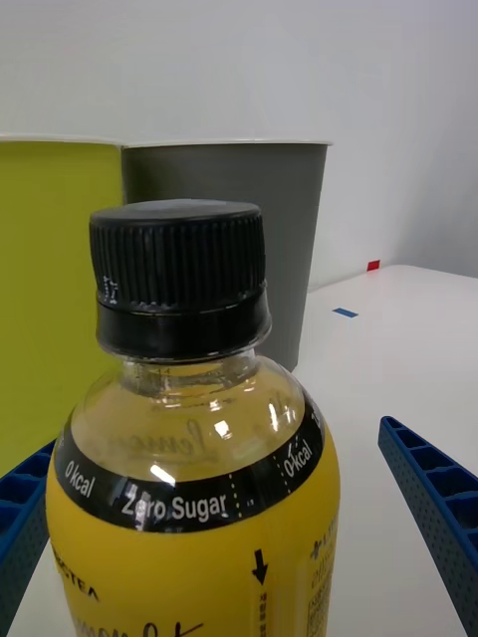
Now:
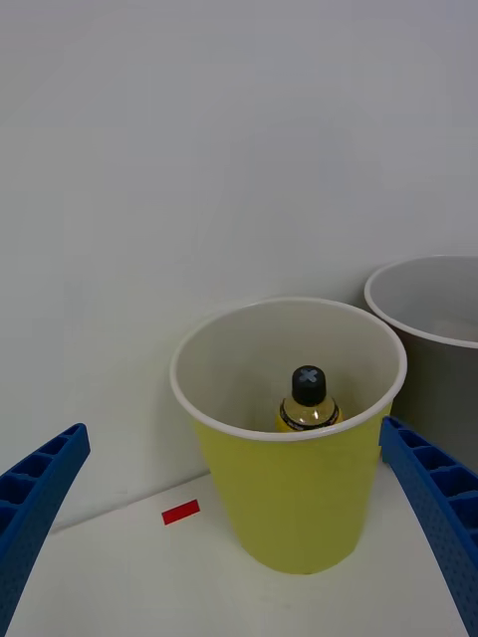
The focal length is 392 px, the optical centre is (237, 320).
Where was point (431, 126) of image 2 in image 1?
[182, 4]
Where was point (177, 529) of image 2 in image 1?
out of view
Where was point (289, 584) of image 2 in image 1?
out of view
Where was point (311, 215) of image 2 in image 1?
[42, 54]
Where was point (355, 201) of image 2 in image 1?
[102, 58]
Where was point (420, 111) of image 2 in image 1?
out of view
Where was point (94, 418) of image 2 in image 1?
out of view
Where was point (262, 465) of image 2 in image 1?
out of view
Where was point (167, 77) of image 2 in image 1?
out of view
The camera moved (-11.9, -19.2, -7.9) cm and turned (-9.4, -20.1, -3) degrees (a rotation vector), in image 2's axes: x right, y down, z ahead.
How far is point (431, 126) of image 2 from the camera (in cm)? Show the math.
Match in image 1: (182, 4)
Lens distortion: small
Corrected for the turn = (182, 4) rotated by (9.4, 20.1, 3) degrees = (346, -128)
Shift in y = -128 - 126 = -254 px
Pixels from centre = -128 - 320 = -448 px
Depth = (focal length * move down - pixels from centre * move ahead) / shift = (392 * (-19.2) - (-448) * (-7.9)) / (-254) = (-7526.4 - 3539.2) / (-254) = -11065.6 / (-254) = 43.6 cm
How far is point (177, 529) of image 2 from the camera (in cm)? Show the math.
Match in image 1: out of view, so can't triangulate
Depth by eye ~ 46.2 cm
